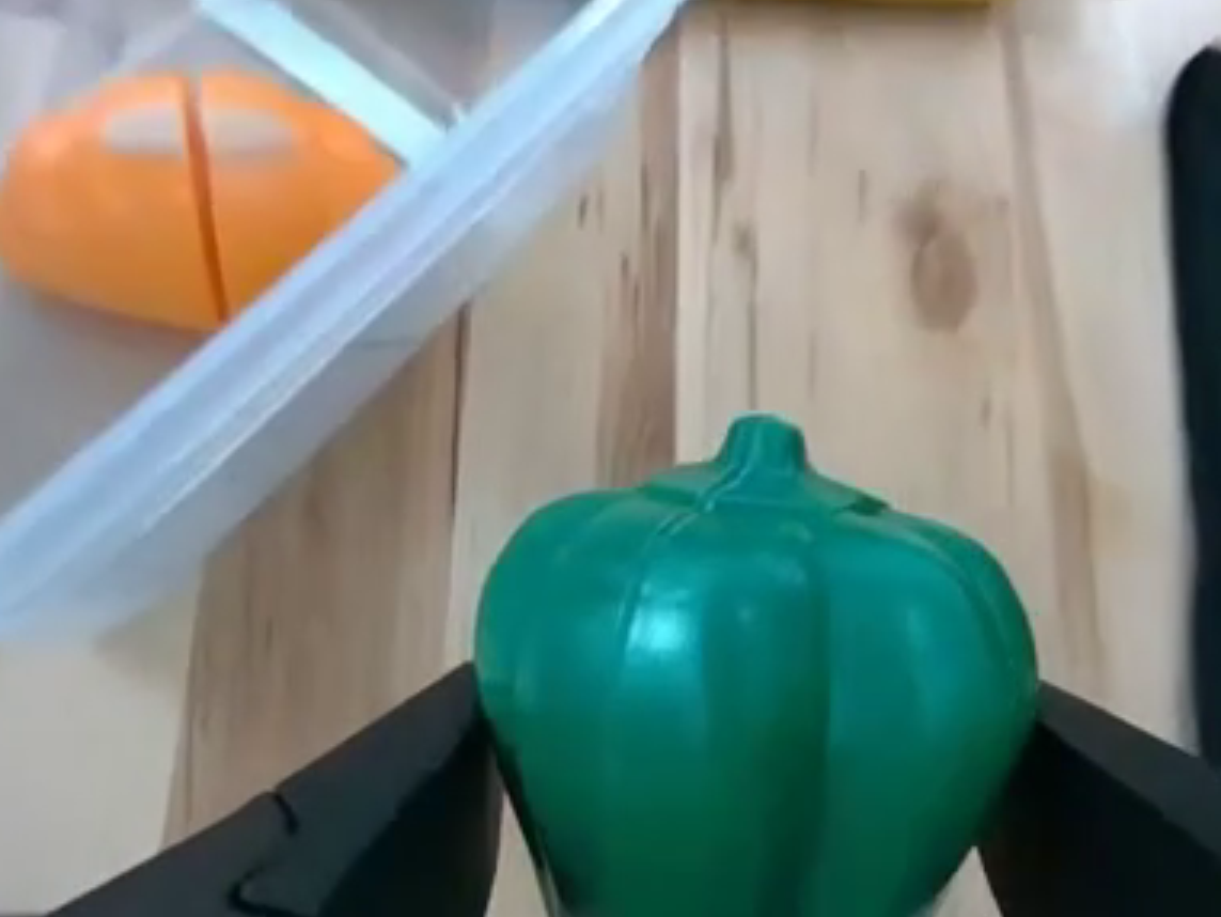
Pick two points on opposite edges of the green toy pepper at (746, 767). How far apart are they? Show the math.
Real size ≈ 4.3 cm
Edge pixels: (525, 834), (1035, 682)
Apparent size = √((1035 − 525)² + (834 − 682)²) = 532 px
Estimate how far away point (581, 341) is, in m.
0.22
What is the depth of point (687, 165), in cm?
24.2
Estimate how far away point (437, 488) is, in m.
0.20
